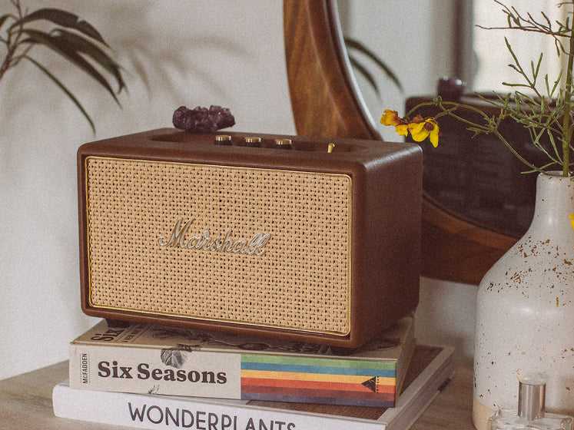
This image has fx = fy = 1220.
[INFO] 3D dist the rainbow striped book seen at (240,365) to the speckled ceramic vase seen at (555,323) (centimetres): 25.9
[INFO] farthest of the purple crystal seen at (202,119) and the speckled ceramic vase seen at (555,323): purple crystal
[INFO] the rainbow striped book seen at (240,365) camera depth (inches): 39.3
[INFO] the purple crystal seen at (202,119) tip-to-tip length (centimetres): 5.7
